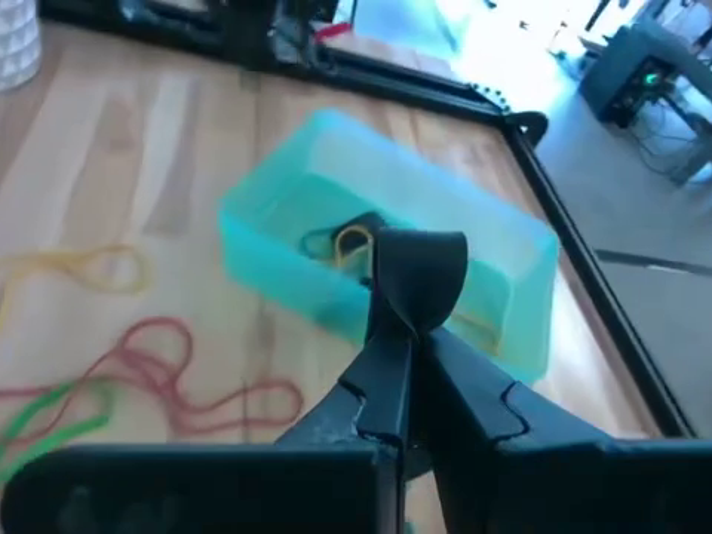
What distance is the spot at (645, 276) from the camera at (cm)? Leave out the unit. 213.6
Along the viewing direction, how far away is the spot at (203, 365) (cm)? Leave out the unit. 32.2
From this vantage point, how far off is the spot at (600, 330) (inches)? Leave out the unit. 18.7
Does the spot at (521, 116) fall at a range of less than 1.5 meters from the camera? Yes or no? Yes
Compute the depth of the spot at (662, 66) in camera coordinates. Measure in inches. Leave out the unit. 119.1
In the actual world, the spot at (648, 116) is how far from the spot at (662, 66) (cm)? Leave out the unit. 45.5
